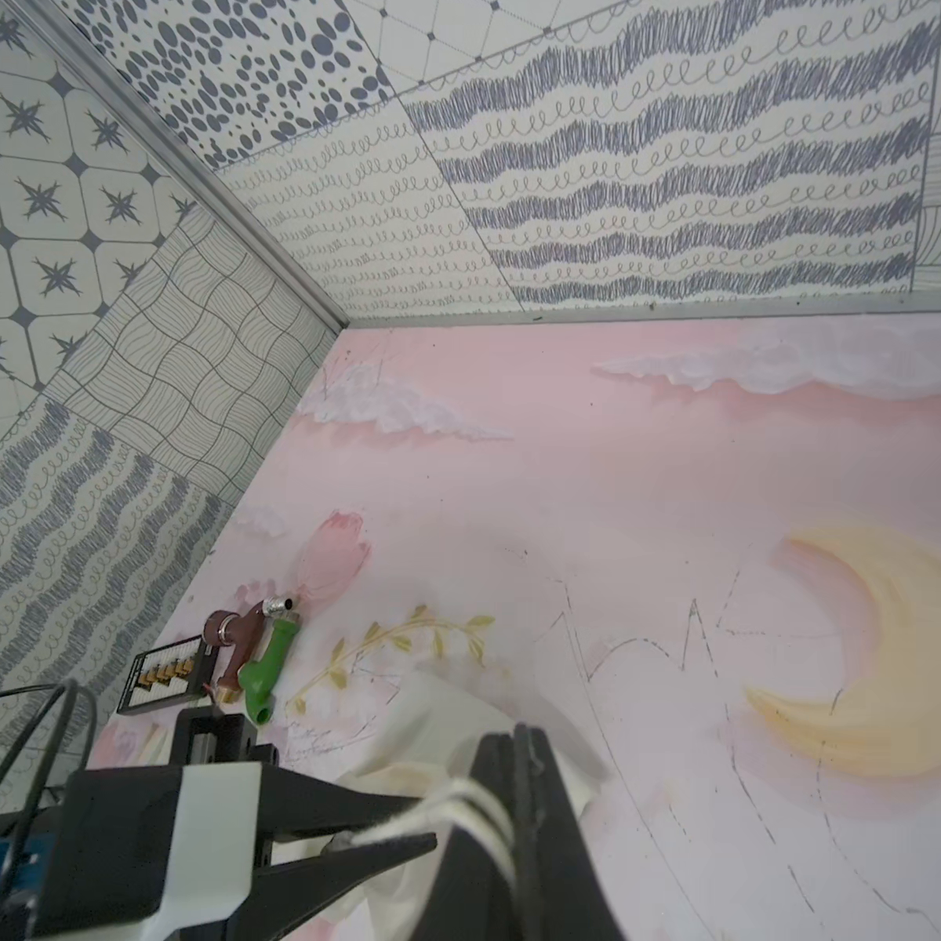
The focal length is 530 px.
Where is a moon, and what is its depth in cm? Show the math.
Location: (914, 713)
Edges: (851, 773), (914, 541)
Size in pixels = √((914 − 851)² + (773 − 541)²) = 240 px
Physical size ≈ 14.6 cm
Depth = focal length × physical size / size in pixels = 530 × 14.6 / 240 = 32.2 cm
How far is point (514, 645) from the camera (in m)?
0.458
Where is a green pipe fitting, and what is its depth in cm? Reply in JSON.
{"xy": [260, 674], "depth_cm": 55.7}
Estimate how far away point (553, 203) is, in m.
0.534
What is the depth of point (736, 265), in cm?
50.9
